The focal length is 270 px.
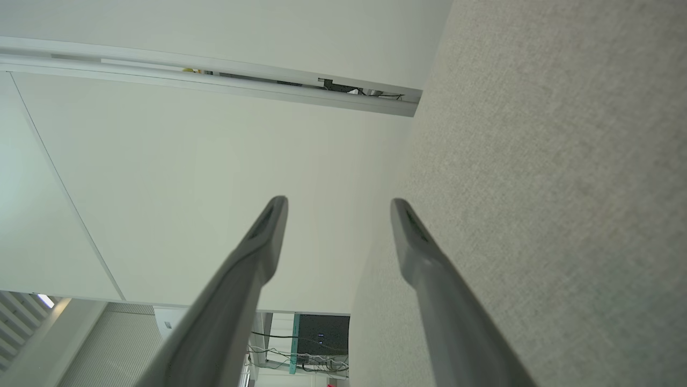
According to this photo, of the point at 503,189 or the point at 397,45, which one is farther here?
the point at 397,45

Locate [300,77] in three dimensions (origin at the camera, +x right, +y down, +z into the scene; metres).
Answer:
(-0.098, -0.277, 0.638)

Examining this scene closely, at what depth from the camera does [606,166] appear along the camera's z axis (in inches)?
4.43

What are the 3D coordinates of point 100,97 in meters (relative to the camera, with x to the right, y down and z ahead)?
(-0.636, -0.247, 0.670)

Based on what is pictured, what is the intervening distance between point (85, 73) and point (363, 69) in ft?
2.276

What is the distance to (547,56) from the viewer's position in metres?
0.148

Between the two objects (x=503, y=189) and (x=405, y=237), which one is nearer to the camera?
(x=405, y=237)

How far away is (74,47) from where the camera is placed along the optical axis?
59.3cm

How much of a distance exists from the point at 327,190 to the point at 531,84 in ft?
2.274

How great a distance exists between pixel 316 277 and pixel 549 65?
1053mm

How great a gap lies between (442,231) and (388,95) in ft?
1.671

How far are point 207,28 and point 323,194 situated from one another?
0.517 meters

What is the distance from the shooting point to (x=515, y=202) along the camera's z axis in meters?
0.162

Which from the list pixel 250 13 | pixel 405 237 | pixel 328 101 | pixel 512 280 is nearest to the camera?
pixel 405 237

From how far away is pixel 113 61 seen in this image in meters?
0.628

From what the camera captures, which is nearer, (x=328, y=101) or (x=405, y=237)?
(x=405, y=237)

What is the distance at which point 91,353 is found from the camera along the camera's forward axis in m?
2.655

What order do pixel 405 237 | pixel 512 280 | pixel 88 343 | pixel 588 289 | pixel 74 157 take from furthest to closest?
pixel 88 343
pixel 74 157
pixel 512 280
pixel 588 289
pixel 405 237

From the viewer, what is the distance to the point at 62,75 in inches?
24.94

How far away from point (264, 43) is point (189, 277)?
3.186ft

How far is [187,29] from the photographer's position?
574mm

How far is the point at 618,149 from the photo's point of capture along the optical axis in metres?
0.108

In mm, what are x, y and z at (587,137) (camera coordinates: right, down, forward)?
(118, -26, 122)
